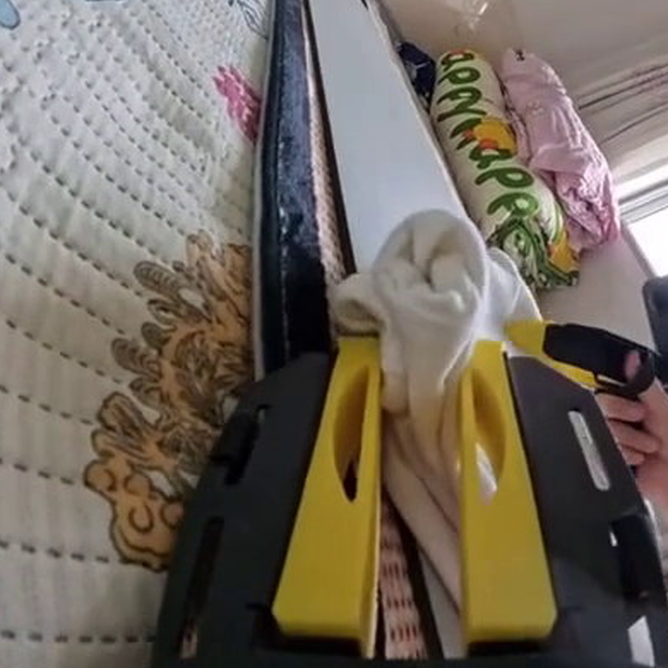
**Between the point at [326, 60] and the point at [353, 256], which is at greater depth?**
the point at [326, 60]

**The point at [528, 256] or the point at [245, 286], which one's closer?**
the point at [245, 286]

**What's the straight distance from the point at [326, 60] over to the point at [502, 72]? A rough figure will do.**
223 centimetres

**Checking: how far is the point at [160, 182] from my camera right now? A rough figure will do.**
18 centimetres

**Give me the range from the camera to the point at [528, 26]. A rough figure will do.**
249 centimetres

